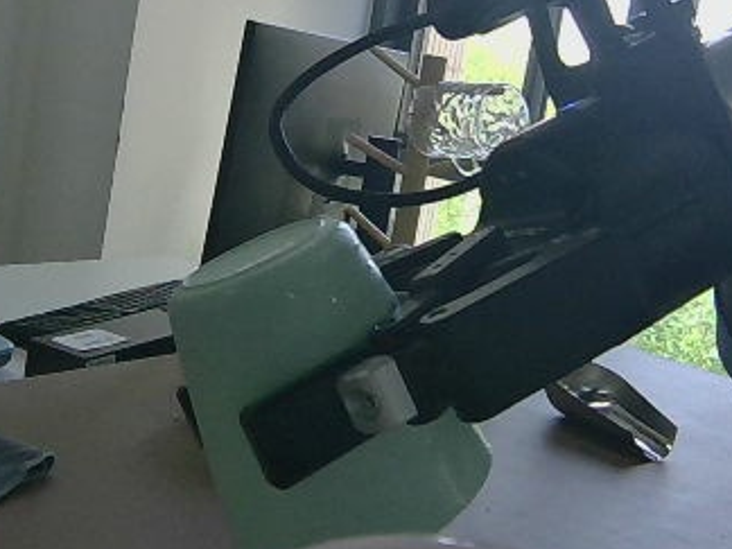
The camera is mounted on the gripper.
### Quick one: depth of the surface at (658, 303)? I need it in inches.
approximately 12.3 inches

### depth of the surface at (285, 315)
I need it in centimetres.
approximately 29.4 centimetres

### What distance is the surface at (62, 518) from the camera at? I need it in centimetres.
approximately 68.6 centimetres

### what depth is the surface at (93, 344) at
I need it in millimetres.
approximately 1167 millimetres

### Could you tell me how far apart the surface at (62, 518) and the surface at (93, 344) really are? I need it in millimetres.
approximately 499 millimetres

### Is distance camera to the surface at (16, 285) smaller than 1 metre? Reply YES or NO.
NO

